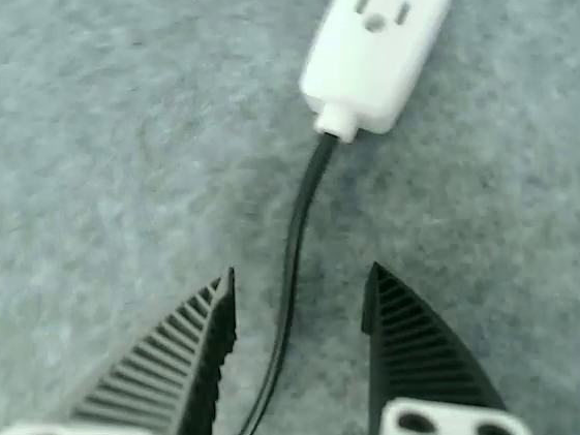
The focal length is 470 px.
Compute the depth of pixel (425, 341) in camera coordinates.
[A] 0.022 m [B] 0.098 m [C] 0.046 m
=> [B] 0.098 m
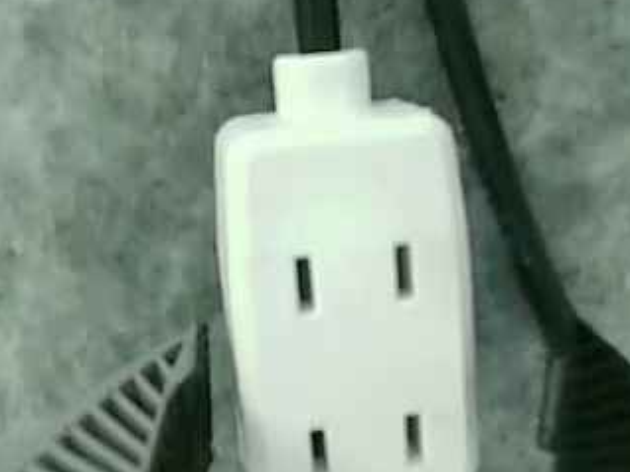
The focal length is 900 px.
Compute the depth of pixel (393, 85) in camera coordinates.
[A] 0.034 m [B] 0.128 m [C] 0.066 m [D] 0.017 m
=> [B] 0.128 m
